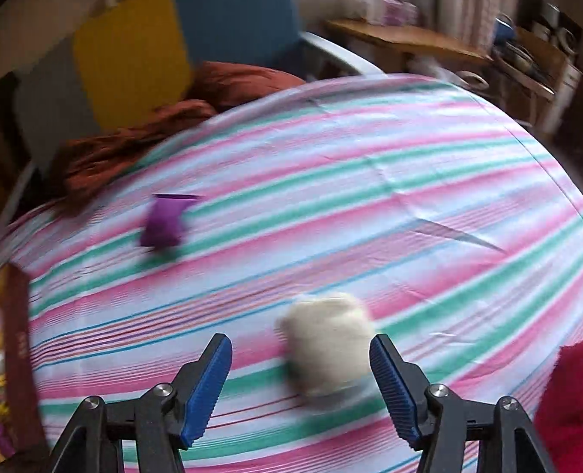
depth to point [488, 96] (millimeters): 664
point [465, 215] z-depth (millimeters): 233
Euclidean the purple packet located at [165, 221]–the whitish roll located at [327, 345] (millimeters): 186
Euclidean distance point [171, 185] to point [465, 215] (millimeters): 338
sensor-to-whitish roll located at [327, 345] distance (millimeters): 141
